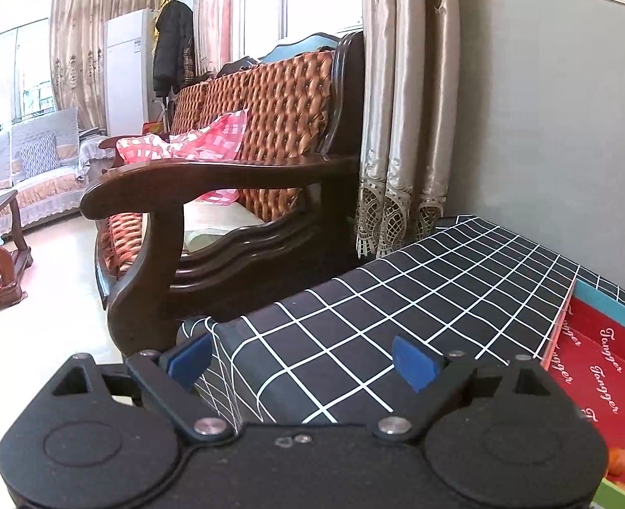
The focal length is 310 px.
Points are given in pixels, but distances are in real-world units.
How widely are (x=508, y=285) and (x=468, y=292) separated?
0.239ft

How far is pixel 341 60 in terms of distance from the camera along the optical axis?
0.629 meters

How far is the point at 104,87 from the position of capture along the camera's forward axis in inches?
81.43

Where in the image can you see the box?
(605, 356)

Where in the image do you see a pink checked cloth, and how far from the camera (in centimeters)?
(194, 139), 103.6 centimeters

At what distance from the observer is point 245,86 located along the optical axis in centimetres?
100.9

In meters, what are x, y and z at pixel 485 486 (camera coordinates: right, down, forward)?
(0.031, 0.040, 0.037)

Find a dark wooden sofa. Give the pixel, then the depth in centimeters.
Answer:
(236, 175), 52.9 centimeters

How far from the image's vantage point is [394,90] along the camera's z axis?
522mm

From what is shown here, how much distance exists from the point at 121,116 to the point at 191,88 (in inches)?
48.32

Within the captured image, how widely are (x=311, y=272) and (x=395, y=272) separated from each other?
15.95 inches

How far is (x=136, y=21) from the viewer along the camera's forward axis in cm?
186.8

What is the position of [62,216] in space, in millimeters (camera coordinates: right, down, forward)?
(-2081, -332, 1972)

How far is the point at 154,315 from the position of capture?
0.549 metres

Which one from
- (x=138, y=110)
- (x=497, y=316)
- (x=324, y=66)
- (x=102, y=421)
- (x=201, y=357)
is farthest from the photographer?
(x=138, y=110)

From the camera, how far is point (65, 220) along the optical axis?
1.982 meters

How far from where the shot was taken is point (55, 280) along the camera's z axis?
1.287 m

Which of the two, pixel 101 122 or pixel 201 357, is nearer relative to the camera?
pixel 201 357

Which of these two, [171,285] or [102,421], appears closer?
[102,421]

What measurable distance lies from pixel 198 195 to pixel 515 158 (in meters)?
0.604
